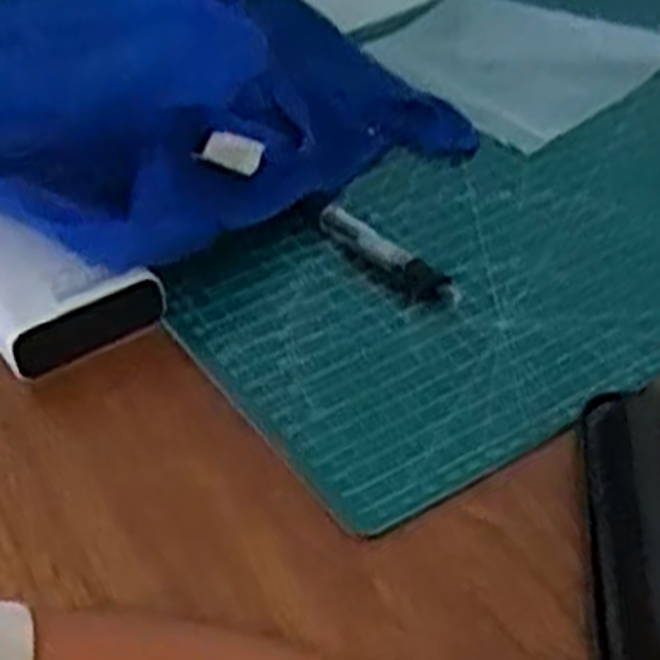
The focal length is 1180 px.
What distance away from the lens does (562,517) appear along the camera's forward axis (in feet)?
1.355

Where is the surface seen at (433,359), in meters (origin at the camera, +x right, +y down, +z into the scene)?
(0.041, 0.012, 0.472)

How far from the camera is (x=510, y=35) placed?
26.16 inches

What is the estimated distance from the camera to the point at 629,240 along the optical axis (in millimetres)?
522

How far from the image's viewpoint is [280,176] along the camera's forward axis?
54.4 centimetres

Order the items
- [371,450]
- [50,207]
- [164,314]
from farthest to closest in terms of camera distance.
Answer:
[50,207], [164,314], [371,450]

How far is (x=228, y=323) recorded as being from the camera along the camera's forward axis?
492 mm

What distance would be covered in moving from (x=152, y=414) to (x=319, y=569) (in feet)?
0.341

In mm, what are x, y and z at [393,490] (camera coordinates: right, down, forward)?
(23, 58, 425)

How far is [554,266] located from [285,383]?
0.438ft

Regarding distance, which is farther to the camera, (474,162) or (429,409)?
(474,162)

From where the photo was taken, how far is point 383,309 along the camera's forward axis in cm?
49.3

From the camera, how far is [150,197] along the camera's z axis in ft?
1.712

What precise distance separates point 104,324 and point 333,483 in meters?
0.120

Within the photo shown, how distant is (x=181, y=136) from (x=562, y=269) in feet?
0.564

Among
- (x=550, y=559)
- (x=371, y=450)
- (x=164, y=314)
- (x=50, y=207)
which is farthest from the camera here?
(x=50, y=207)

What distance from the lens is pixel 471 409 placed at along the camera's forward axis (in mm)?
451

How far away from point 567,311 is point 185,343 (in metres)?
0.158

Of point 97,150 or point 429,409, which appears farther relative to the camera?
point 97,150

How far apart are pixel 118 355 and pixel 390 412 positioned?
11.6 centimetres

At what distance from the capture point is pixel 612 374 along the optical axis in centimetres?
46.4

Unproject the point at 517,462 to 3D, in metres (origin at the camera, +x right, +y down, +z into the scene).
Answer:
(0.070, 0.049, 0.437)

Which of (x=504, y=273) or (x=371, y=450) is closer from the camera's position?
(x=371, y=450)
